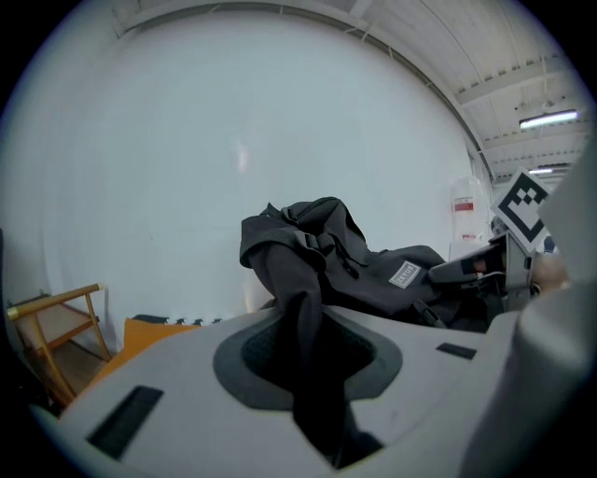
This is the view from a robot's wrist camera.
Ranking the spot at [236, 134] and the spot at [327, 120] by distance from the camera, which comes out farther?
the spot at [327, 120]
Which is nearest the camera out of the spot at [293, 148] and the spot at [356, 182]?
the spot at [293, 148]
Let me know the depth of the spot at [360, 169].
52.2 cm
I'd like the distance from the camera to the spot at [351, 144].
50.6 cm
